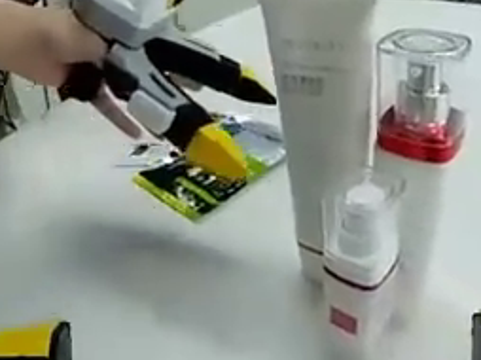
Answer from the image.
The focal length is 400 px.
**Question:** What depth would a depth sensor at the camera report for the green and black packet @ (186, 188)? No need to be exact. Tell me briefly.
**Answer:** Close to 15 in.

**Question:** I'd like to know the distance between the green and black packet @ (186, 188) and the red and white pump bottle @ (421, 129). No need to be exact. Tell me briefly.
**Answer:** About 10 in, straight-line.

